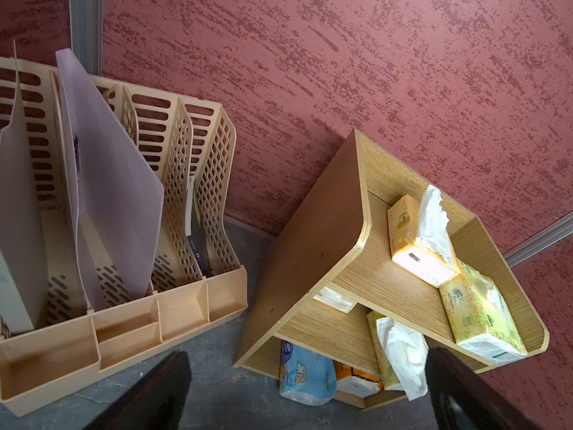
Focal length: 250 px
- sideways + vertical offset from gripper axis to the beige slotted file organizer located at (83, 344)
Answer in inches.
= left by 12.6, then down by 8.6
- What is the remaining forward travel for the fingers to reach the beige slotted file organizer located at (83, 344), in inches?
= 7.0
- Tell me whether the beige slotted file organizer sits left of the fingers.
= Yes.
